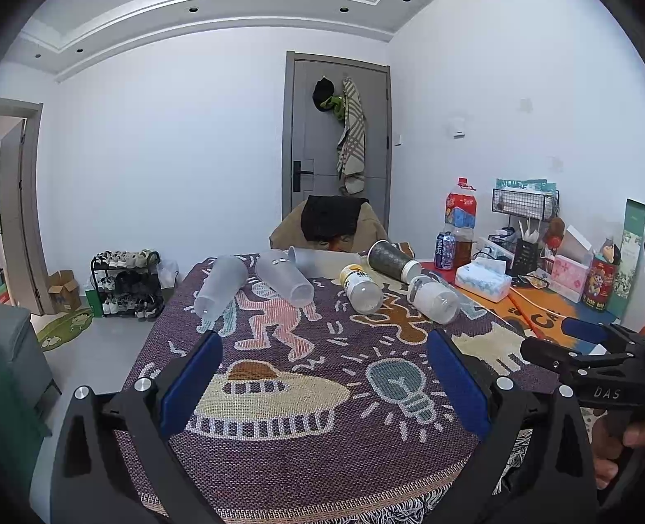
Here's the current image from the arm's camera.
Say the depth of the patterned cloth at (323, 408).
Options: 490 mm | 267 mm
267 mm

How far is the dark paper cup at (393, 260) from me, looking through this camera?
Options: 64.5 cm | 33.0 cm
64.5 cm

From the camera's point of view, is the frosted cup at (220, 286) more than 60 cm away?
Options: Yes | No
No

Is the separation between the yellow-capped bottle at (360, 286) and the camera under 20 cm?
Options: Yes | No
No

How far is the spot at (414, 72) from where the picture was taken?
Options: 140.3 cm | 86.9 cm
140.3 cm

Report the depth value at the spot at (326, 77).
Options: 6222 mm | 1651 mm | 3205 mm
1651 mm

